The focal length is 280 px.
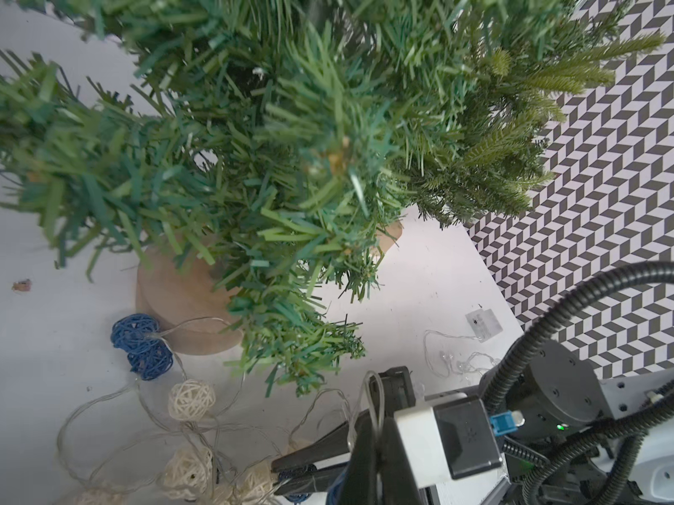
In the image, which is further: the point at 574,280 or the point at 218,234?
the point at 574,280

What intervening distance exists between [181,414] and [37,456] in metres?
0.083

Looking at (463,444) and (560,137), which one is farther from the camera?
(560,137)

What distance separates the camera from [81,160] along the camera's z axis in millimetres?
89

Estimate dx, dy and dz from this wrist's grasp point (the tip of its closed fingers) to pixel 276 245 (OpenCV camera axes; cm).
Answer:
(-2.8, -5.4, 1.6)

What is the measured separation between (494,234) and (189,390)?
75.3cm

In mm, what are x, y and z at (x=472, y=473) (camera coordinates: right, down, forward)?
(61, 94, 124)

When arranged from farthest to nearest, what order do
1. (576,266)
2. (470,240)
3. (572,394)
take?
(470,240), (576,266), (572,394)

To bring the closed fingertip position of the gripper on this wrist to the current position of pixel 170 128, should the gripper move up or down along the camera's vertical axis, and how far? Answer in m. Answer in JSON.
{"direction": "up", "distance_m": 0.094}

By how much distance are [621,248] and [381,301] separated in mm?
505

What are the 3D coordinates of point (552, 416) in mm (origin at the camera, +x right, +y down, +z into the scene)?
(143, 102, 179)

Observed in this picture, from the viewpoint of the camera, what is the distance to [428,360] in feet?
1.466

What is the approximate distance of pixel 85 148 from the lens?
3.62 inches

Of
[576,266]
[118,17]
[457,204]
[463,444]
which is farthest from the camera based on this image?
[576,266]

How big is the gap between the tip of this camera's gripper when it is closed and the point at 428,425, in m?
0.061

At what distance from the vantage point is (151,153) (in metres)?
0.103

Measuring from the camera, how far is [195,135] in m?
0.112

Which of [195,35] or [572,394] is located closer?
[195,35]

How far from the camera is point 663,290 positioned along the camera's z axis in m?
0.495

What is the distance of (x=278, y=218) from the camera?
103 millimetres

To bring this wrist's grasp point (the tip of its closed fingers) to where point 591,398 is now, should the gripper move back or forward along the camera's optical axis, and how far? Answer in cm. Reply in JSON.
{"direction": "forward", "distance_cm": 9.5}

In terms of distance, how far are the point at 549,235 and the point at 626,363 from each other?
0.922ft

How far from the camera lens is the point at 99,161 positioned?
0.091 meters

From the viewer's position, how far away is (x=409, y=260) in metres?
0.573

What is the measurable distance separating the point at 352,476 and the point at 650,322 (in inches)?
29.62

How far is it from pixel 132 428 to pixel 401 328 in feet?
1.150

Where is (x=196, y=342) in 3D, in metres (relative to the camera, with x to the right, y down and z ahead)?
(-0.130, 0.078, 0.269)
